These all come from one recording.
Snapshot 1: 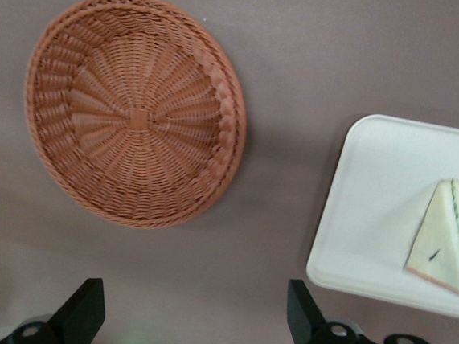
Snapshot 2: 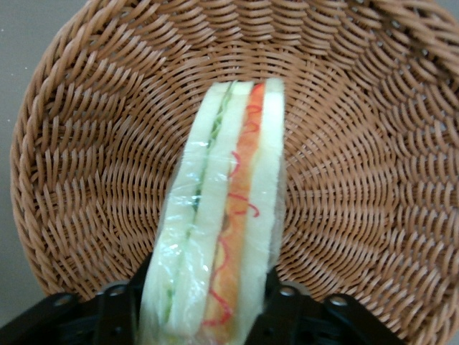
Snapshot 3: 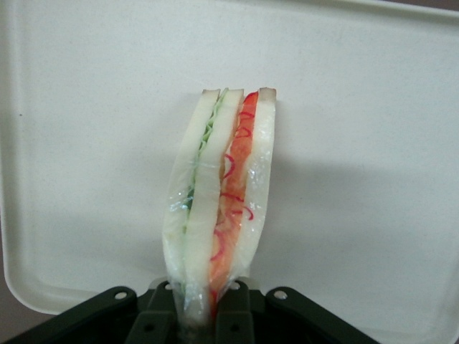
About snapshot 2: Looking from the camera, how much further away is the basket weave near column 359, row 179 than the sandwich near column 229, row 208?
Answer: 2.6 inches
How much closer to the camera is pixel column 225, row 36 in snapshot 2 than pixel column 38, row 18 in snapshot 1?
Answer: 9.5 inches
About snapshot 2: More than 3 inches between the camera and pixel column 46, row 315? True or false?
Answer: true
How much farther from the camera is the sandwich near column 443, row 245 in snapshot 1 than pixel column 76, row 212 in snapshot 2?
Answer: 9.3 inches
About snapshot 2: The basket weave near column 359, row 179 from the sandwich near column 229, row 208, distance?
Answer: 4.4 inches
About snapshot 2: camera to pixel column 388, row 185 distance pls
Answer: 7.7 inches
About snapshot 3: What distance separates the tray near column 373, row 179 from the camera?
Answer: 8.2 inches
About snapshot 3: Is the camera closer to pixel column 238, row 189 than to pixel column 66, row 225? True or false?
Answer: true
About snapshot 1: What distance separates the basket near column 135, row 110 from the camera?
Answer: 17.0 inches
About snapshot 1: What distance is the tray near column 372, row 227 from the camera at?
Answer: 17.6 inches
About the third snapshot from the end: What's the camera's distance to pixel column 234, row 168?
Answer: 15.4 inches
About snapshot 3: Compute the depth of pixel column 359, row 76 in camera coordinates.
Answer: 7.6 inches
